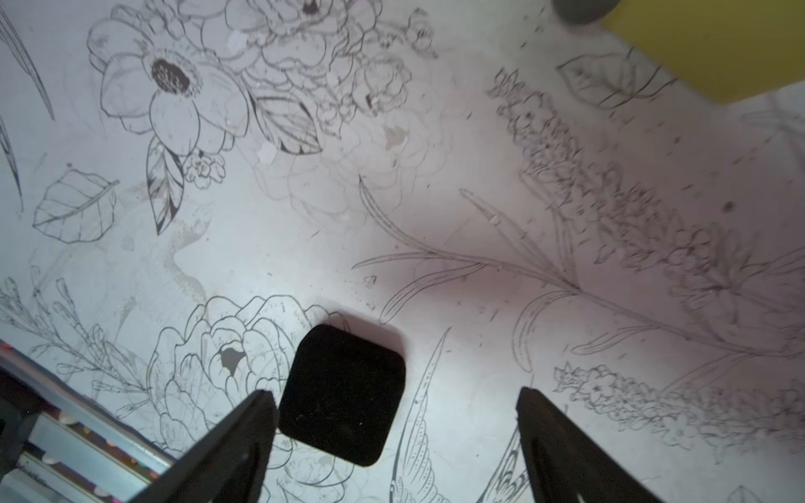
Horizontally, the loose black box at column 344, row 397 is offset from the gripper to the left.
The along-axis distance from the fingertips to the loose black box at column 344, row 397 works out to 33 millimetres.
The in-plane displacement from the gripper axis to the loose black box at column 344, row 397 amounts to 27 millimetres to the left and 39 millimetres down.
